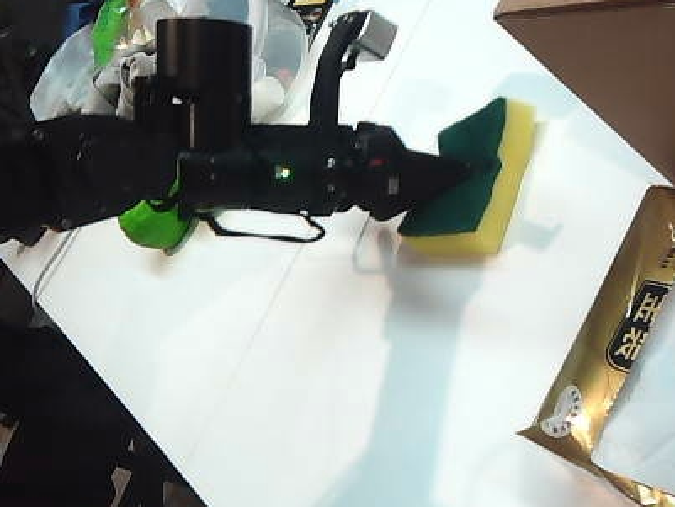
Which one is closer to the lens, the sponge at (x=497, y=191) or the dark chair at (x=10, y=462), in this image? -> the sponge
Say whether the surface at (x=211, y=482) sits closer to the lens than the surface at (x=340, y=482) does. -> no
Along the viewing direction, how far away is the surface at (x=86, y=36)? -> 1412 millimeters
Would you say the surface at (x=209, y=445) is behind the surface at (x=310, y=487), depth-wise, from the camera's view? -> yes
